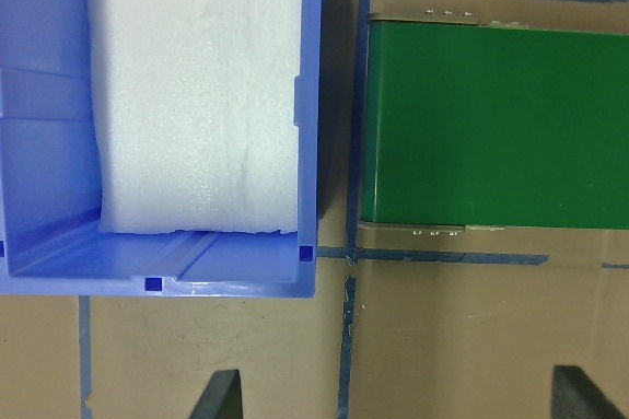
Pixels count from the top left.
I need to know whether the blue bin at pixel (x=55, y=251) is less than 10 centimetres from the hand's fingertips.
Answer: No.
